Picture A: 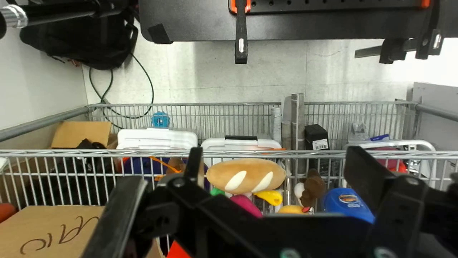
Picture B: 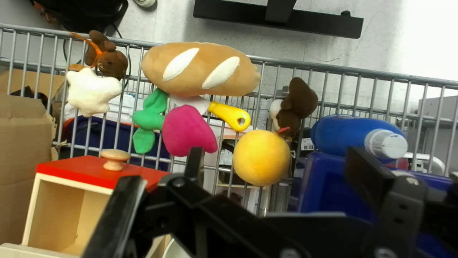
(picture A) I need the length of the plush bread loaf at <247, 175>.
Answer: Around 13.9 cm long.
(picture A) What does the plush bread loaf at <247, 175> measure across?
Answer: roughly 5.9 cm
